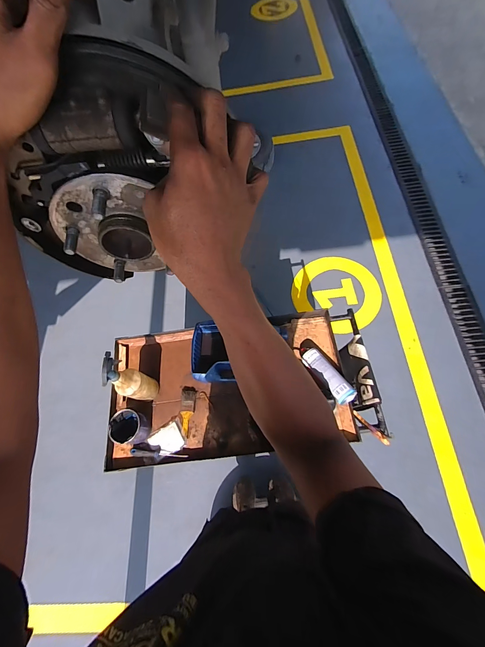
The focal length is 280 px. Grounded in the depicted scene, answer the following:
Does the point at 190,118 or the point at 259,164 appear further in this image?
the point at 259,164

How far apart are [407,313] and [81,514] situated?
230.3 centimetres

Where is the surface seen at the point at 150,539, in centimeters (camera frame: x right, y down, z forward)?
(-49.1, 115.0, 152.0)

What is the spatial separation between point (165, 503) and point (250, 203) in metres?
1.781

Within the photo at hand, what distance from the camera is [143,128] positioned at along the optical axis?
0.778 ft

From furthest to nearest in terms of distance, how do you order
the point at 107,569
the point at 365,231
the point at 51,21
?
1. the point at 365,231
2. the point at 107,569
3. the point at 51,21

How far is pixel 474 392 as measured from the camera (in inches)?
67.32

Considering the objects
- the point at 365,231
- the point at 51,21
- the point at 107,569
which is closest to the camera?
the point at 51,21

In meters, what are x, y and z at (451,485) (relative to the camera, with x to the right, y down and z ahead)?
(1.129, 0.876, 1.542)

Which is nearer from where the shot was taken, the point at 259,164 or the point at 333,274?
the point at 333,274

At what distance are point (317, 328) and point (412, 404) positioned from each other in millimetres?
1082

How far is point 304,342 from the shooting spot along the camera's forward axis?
103.1 cm

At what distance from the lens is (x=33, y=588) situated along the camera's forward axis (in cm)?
145.9

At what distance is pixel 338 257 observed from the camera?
6.657 ft

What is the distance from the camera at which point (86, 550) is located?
158.1 cm

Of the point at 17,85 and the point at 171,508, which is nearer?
the point at 17,85

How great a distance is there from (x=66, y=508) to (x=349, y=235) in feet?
8.247

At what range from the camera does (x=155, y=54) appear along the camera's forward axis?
229 millimetres

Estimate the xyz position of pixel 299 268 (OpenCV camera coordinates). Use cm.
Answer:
(40.7, -39.4, 204.4)

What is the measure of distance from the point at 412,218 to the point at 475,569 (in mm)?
2153

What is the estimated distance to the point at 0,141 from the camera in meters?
0.216

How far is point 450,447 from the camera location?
1550 mm

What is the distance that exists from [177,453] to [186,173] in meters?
0.895
